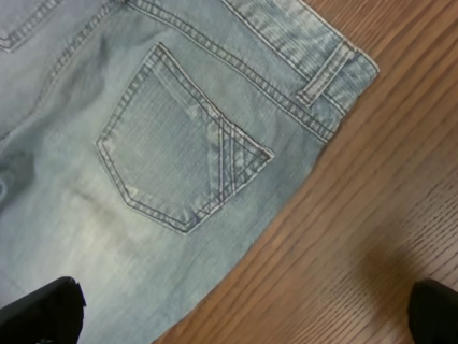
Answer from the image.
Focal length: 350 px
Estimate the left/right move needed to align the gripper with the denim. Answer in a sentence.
Centering the tool tip on the denim calls for a sideways translation of 96 millimeters to the left.
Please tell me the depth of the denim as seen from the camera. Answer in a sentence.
As far as I can tell, the denim is 304 millimeters from the camera.
